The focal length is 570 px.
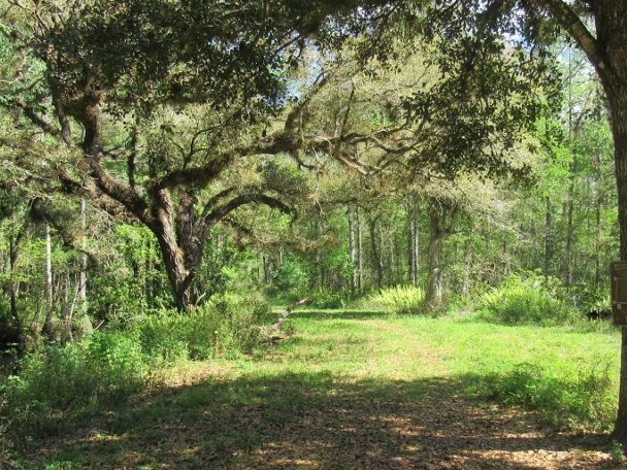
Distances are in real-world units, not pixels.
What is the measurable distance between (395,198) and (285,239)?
12.3 ft

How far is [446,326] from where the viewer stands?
53.6 feet

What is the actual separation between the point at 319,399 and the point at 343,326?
9.80 m

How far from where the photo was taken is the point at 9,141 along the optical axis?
34.5 feet

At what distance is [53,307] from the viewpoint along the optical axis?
48.5 ft

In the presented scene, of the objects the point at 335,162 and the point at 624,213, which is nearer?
the point at 624,213

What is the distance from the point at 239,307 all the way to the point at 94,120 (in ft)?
15.6

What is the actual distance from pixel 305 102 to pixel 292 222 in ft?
19.9

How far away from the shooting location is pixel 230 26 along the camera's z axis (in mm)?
5888

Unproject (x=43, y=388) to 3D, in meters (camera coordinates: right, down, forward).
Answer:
(-3.57, 2.07, 7.89)

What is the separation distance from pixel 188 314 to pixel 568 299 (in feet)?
48.1

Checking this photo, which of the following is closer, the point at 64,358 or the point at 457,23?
the point at 457,23

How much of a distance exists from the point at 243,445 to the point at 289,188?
978cm

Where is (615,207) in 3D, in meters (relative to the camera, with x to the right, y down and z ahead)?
(17.86, -1.63, 32.25)

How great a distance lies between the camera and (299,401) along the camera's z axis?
7567 millimetres

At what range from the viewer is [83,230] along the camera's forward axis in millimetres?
12889

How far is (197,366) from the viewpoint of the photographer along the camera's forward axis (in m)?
10.4

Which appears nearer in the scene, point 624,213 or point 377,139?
point 624,213

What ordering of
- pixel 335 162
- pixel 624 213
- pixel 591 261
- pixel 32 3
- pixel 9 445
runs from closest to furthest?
pixel 624 213 → pixel 9 445 → pixel 32 3 → pixel 335 162 → pixel 591 261

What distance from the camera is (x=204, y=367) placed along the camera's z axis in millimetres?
10353

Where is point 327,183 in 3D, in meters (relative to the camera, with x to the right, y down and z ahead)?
(0.42, -1.34, 15.45)

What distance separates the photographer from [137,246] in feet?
47.6

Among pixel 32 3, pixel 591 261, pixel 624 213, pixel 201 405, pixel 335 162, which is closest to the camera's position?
pixel 624 213
